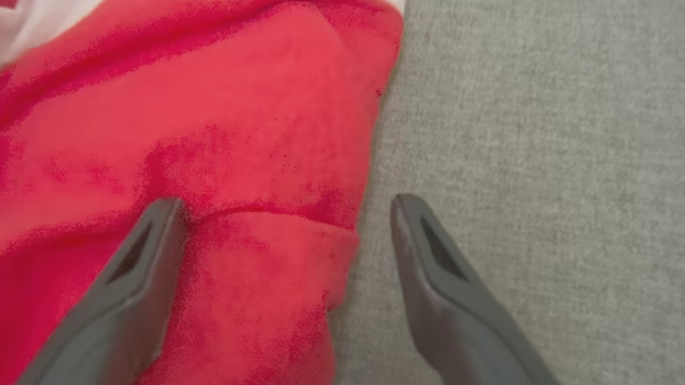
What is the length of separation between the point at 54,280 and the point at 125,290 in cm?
3.8

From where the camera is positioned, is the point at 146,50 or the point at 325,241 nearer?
the point at 325,241

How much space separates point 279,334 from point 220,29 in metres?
0.082

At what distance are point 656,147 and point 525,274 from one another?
1.84 inches

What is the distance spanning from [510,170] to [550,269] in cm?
2.7

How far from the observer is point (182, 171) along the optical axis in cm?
11.6

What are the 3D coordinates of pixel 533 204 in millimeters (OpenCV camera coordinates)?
(45, 3, 127)

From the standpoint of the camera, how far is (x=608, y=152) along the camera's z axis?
0.132 metres

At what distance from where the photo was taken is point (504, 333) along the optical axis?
0.250ft

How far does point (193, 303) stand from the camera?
103 mm

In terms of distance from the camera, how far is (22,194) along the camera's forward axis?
11.8 cm

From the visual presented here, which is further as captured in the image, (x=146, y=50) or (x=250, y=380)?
(x=146, y=50)

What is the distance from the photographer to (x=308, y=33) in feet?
0.434

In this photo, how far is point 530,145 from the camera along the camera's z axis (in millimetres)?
135

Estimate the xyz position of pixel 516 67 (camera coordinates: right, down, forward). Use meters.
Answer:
(0.048, -0.035, 0.149)

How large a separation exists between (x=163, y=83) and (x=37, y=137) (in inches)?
1.36

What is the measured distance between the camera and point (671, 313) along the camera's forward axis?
4.37 inches

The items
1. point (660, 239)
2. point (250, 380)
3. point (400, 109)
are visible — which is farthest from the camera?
point (400, 109)

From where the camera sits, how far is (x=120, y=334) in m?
0.079

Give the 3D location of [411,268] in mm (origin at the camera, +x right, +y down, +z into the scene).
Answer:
(12, 14, 93)

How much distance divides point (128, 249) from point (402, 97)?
87 mm

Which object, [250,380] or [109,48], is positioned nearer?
[250,380]

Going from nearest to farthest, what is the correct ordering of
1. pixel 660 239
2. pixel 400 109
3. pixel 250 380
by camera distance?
1. pixel 250 380
2. pixel 660 239
3. pixel 400 109
